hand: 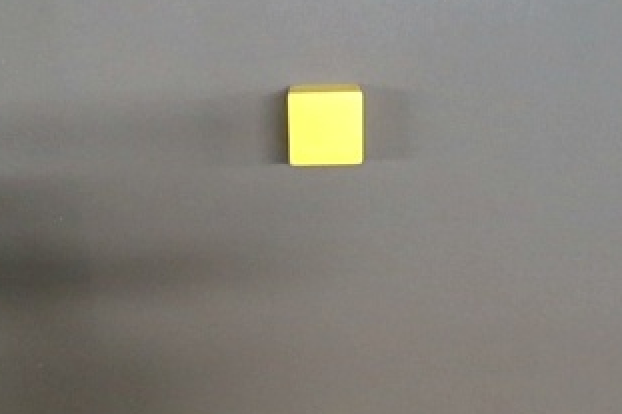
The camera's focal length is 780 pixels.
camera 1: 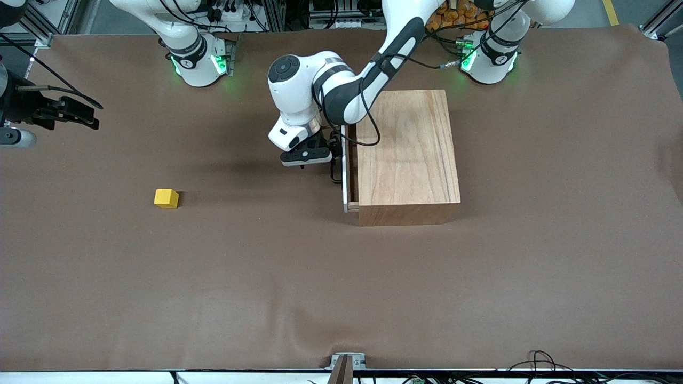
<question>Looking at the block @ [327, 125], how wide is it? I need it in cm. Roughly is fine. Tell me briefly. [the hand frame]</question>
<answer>5cm or so.</answer>
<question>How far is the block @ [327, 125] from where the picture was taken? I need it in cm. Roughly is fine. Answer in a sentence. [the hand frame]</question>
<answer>The block @ [327, 125] sits about 52cm away.</answer>
